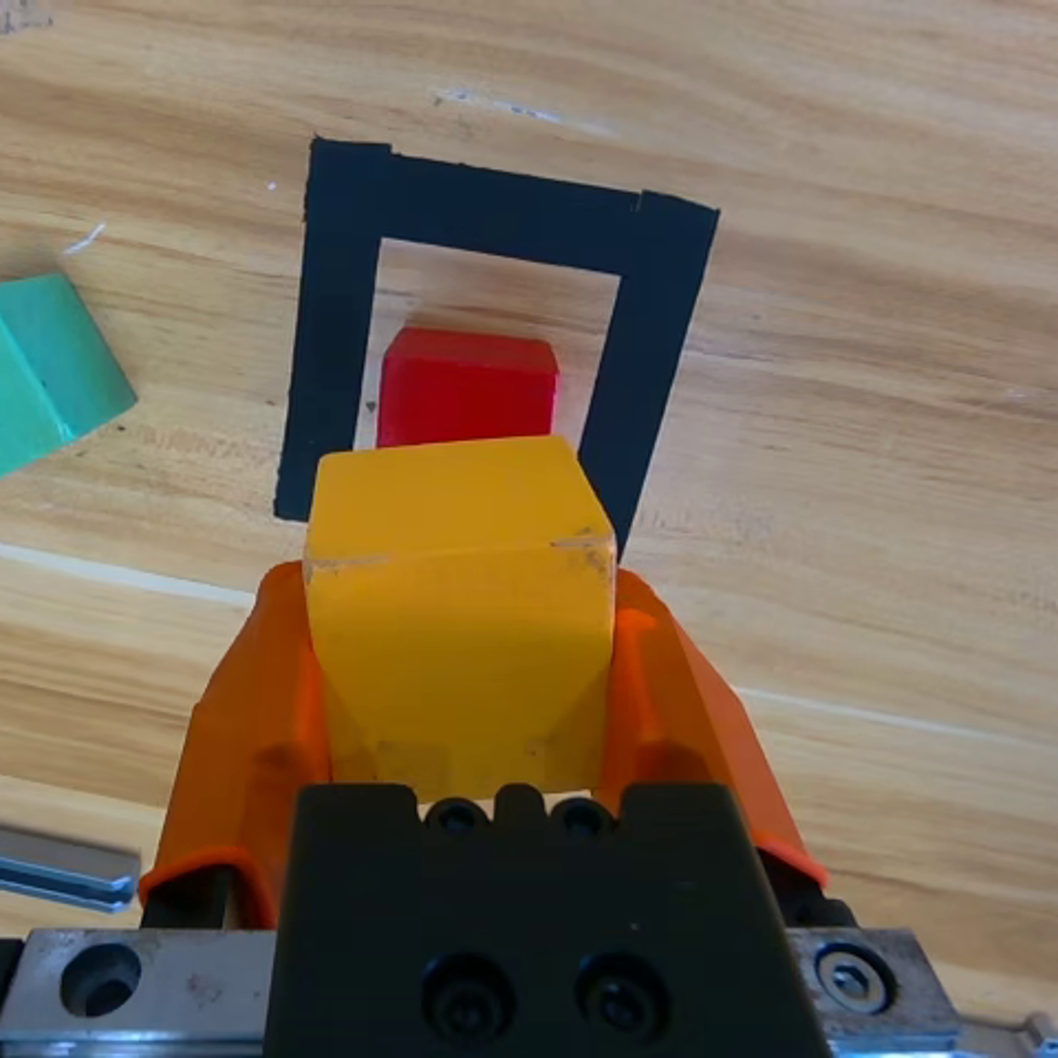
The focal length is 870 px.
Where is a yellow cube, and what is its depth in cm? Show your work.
Pixel: (457, 560)
Edge pixels: (311, 631), (612, 609)
Size in the image = √((612 − 311)² + (631 − 609)²) = 302 px
Real size ≈ 4.0 cm
Depth = focal length × real size / size in the image = 870 × 4.0 / 302 = 11.5 cm
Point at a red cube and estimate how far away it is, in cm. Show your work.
Pixel: (452, 384)
Edge pixels: (382, 386), (554, 386)
Size in the image = 554 − 382 = 172 px
Real size ≈ 3.9 cm
Depth = focal length × real size / size in the image = 870 × 3.9 / 172 = 19.7 cm
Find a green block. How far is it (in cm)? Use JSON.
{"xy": [3, 375], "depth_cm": 20.4}
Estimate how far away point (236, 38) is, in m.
0.207
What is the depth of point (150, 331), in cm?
23.8
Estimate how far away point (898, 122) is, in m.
0.200
